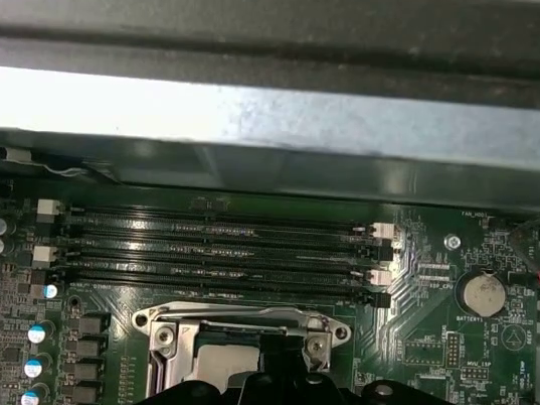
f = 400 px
<question>Depth comparison between the case wall seen at (257, 125) and the cpu seen at (228, 362): which is farther?</question>
<answer>the cpu</answer>
<question>The spot at pixel (242, 363) — depth?</question>
<answer>179 mm</answer>
<question>which one is more distant the spot at pixel (440, 388) or the spot at pixel (482, 5)</question>
<answer>the spot at pixel (440, 388)</answer>
<question>Give the depth of the spot at pixel (432, 14) relative to the camera.</question>
<answer>44 mm</answer>
<question>What's the distance from my viewpoint to the spot at pixel (442, 209)?</question>
<answer>197 mm</answer>
